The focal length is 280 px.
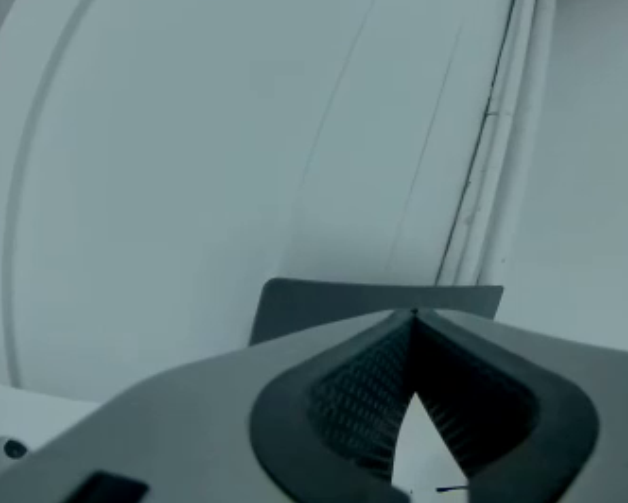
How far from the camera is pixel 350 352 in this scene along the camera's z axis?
0.284 ft

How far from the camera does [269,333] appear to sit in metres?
0.463

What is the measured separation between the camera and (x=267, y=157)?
0.519 m

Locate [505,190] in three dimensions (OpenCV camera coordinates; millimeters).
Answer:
(649, -188, 810)

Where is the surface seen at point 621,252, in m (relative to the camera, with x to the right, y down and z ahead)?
(0.905, 0.072, 0.557)

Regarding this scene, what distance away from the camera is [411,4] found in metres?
0.524

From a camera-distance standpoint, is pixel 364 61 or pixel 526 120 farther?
pixel 526 120

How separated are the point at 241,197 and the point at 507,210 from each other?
2.726 ft

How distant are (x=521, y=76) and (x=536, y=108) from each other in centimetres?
14.7

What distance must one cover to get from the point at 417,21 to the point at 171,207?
712 mm

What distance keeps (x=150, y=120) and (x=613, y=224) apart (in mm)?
1194

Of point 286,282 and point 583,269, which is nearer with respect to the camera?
point 286,282

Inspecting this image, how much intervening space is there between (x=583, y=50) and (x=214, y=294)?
4.839ft

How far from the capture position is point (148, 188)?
1.456ft

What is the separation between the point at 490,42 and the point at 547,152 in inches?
18.78

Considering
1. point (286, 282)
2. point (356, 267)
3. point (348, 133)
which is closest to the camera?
point (286, 282)

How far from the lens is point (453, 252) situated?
84.3 cm

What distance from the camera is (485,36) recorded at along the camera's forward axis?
0.673 meters

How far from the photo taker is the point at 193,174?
470mm

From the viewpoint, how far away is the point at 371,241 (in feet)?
2.300

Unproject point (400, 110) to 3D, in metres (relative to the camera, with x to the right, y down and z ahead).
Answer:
(0.199, -0.345, 0.621)

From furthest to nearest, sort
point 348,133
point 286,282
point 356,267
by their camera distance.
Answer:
point 356,267 → point 348,133 → point 286,282

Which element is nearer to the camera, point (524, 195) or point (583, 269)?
point (583, 269)
